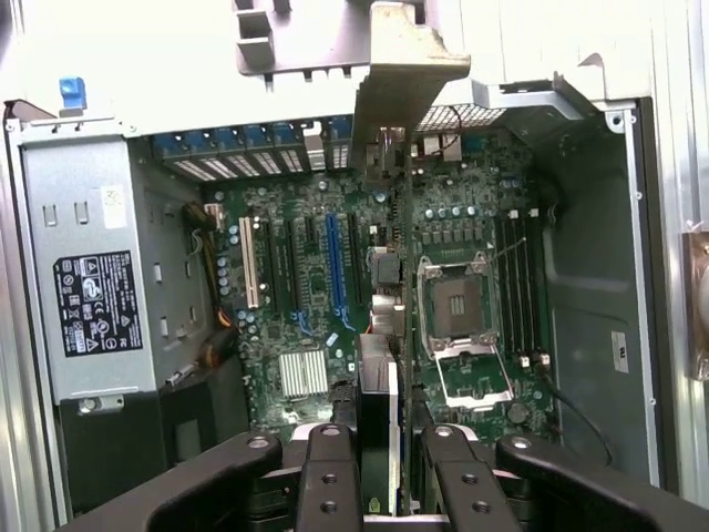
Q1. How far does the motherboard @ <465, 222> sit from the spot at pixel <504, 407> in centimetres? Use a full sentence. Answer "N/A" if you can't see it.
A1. The vector from the spot at pixel <504, 407> to the motherboard @ <465, 222> has a length of 19.0 cm.

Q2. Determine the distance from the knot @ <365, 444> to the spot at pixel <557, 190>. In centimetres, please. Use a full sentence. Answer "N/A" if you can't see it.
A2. N/A

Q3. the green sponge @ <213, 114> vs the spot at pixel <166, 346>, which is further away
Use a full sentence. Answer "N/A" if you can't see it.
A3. N/A

